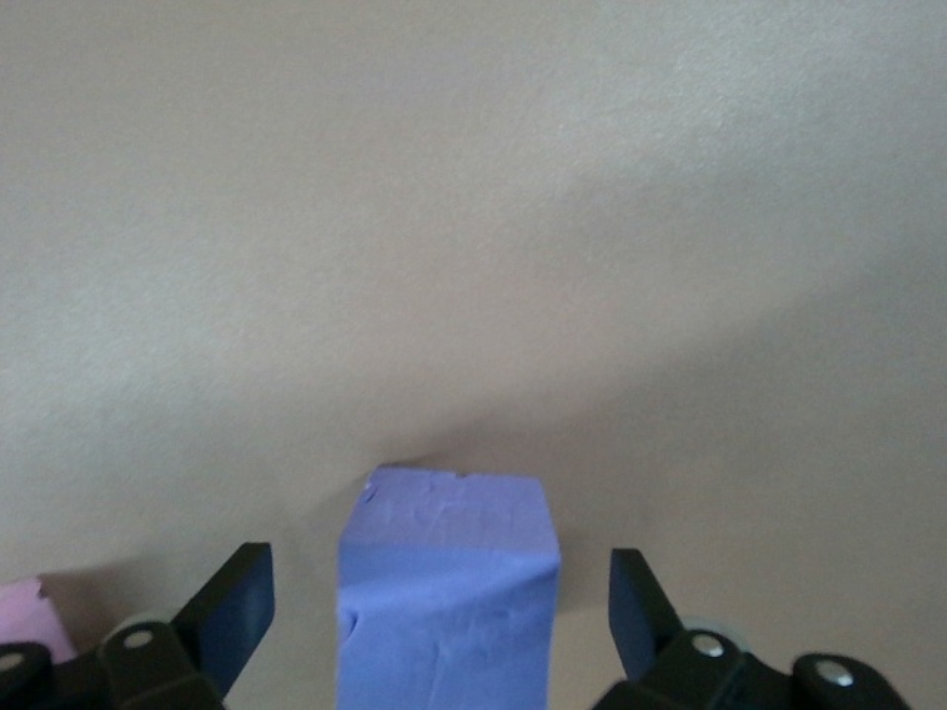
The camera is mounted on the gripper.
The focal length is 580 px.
### If this photo were mirrored horizontally, on which side of the gripper would the pale pink block at (27, 614) appear, left or right?
right

### If the picture were reflected across its vertical centre line, is the pale pink block at (27, 614) then to the left or right of the violet-blue block at (449, 555)?
right

### With a depth crop keeping only points farther than some threshold, which of the violet-blue block at (449, 555) or the pale pink block at (27, 614) could be kept while the other is removed?
the pale pink block

